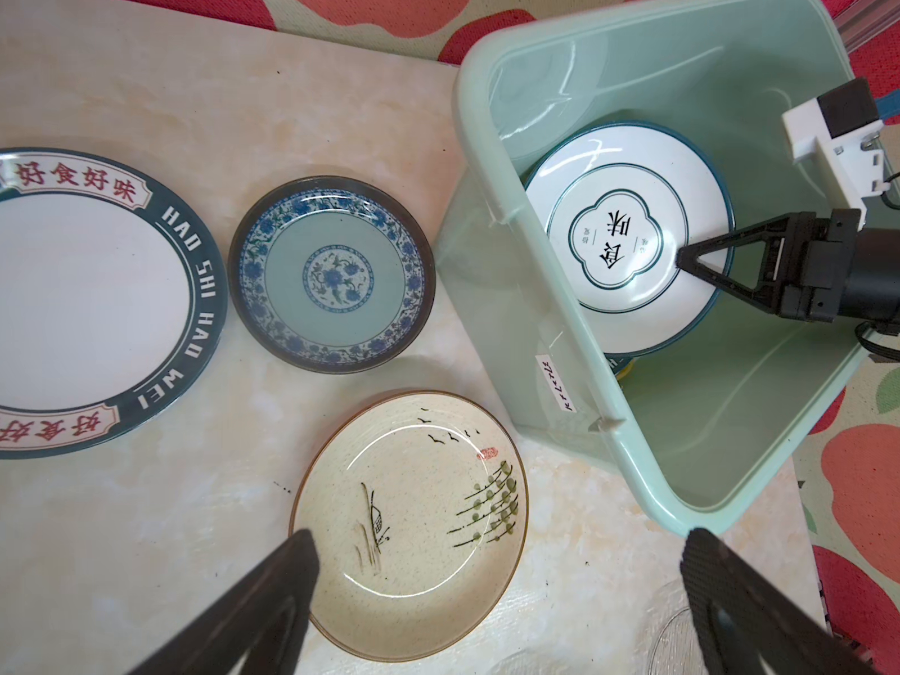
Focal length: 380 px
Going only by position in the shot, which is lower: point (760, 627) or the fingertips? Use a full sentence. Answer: In the shot, point (760, 627) appears lower than the fingertips.
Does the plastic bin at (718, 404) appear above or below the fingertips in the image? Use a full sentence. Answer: In the image, the plastic bin at (718, 404) is above the fingertips.
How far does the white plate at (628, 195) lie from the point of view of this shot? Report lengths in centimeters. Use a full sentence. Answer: In camera coordinates, the white plate at (628, 195) has a depth of 30 centimeters.
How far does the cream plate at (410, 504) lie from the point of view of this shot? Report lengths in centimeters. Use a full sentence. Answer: In camera coordinates, the cream plate at (410, 504) has a depth of 31 centimeters.
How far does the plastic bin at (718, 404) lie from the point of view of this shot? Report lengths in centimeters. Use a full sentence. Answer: In camera coordinates, the plastic bin at (718, 404) has a depth of 27 centimeters.
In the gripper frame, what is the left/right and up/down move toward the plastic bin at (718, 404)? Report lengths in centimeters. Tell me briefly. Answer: Move 16 centimeters right and 8 centimeters down.
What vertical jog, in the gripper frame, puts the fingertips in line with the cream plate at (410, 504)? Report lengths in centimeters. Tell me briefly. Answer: The gripper should go 17 centimeters down.
